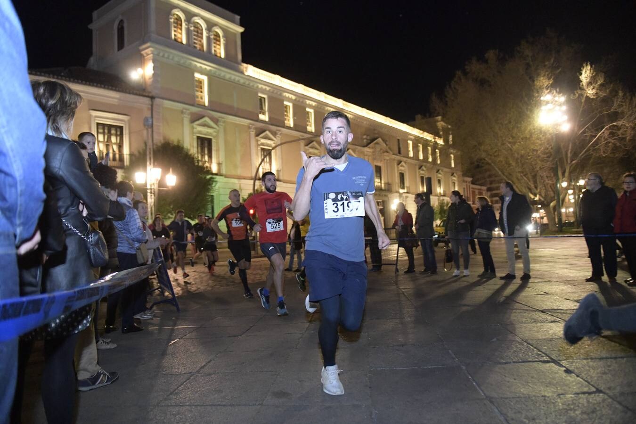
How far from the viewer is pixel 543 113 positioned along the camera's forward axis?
74.1 ft

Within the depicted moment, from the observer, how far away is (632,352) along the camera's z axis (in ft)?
12.1

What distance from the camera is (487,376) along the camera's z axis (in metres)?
3.33

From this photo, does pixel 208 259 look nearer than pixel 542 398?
No

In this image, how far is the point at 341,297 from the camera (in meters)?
3.33

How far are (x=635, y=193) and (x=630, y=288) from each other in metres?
1.73

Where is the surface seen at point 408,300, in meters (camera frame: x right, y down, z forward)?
(1.39, 1.36, 6.93)

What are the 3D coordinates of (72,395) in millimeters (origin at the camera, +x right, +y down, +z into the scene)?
(-1234, 923, 2266)

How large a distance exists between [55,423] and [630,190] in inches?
344

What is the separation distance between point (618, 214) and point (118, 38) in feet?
116

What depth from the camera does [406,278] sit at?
10008 mm

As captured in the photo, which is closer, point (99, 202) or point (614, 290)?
point (99, 202)

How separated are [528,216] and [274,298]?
5371mm

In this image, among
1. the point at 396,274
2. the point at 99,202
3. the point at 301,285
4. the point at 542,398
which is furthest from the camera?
the point at 396,274

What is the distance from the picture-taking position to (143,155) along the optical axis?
2977 centimetres

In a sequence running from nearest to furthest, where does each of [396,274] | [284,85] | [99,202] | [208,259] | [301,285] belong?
[99,202] → [301,285] → [396,274] → [208,259] → [284,85]

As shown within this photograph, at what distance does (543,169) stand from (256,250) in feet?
60.5

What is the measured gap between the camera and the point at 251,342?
4770 mm

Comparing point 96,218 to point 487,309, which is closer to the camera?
point 96,218

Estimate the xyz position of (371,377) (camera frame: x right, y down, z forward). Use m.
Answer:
(0.41, 1.27, 3.46)

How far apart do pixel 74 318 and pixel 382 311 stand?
177 inches

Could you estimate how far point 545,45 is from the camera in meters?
23.9

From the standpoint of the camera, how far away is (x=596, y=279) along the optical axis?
786cm
